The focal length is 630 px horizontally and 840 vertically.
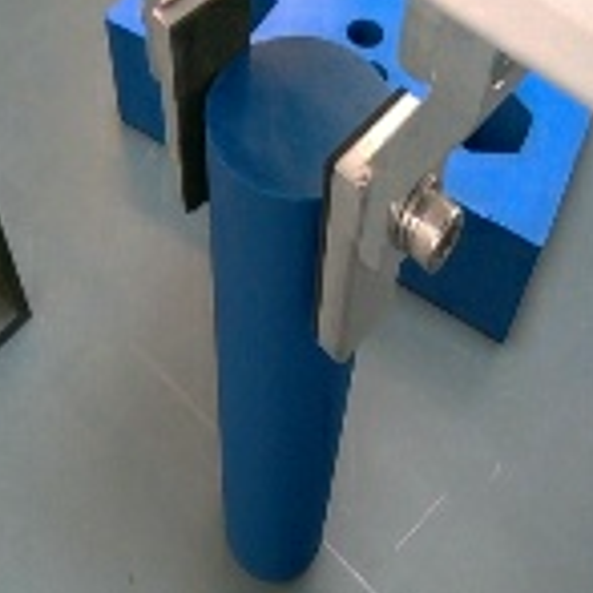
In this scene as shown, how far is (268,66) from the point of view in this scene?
143mm

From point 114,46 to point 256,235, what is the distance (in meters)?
0.24

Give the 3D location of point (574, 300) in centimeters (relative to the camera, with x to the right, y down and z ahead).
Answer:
(13.3, 0.2, 31.3)

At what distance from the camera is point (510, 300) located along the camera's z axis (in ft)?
0.93

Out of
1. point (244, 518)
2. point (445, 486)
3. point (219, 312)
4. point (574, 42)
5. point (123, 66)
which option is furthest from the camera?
point (123, 66)

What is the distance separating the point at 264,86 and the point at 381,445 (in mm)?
160

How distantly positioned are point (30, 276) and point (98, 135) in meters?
0.08

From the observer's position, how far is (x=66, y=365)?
0.918 feet

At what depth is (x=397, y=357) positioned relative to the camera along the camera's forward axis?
292 millimetres

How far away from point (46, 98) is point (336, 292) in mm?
300

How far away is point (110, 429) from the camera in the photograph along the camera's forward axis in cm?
26.5

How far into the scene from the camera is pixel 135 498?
0.821ft

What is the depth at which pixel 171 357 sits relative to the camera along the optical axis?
0.28 metres

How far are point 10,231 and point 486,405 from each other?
0.24 metres

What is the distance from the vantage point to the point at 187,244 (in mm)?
319

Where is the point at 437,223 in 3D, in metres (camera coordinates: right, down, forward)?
(0.023, -0.009, 0.109)

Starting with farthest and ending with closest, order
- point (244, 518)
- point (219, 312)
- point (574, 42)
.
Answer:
point (244, 518) > point (219, 312) > point (574, 42)

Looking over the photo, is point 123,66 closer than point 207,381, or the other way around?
point 207,381

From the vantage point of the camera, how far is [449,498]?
25.9cm

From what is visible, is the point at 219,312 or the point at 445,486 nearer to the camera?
the point at 219,312

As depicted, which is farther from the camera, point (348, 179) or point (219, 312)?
point (219, 312)

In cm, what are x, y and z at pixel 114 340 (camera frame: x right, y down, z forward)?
(-8.5, 1.6, 28.8)

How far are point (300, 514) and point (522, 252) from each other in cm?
13.0
